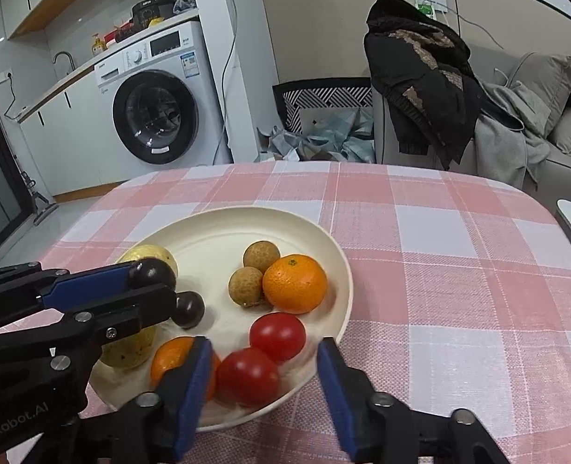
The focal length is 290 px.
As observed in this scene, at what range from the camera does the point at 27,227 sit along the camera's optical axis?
5.159 ft

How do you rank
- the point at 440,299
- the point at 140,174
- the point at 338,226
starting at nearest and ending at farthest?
the point at 440,299
the point at 338,226
the point at 140,174

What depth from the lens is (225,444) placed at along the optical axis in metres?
0.116

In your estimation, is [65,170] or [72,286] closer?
[72,286]

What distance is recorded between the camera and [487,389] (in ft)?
0.385

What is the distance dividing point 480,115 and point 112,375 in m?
1.047

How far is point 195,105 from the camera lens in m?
1.070

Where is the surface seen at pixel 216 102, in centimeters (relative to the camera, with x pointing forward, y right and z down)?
(110.6, -27.8, -56.3)

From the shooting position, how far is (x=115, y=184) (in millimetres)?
1556

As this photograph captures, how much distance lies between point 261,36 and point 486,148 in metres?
1.123

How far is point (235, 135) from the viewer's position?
3.900ft

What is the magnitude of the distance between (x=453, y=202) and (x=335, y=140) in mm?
1195

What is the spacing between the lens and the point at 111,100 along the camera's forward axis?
1105mm

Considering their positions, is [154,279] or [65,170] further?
[65,170]

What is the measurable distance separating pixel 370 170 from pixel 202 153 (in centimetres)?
102.9

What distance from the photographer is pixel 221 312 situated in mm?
189

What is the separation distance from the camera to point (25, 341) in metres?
0.060

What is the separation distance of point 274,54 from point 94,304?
1.657m

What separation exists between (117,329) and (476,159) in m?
0.992

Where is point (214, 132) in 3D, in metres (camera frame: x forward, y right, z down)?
(1.160, -0.297, -0.439)

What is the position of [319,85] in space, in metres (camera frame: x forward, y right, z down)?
(1.424, 0.194, -0.815)

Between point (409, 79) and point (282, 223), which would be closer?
point (282, 223)

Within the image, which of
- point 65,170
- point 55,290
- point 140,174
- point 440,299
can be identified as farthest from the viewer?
point 65,170
